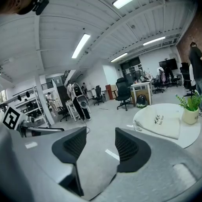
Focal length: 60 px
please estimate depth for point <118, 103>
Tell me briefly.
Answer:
Estimated at 2.73 m.
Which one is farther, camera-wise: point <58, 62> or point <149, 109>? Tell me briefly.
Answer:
Point <58, 62>, by depth.
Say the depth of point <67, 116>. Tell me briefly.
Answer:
Somewhere near 2.92 m.
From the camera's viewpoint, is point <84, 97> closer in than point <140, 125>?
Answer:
no
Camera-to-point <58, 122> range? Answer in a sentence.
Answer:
That's 2.39 m.
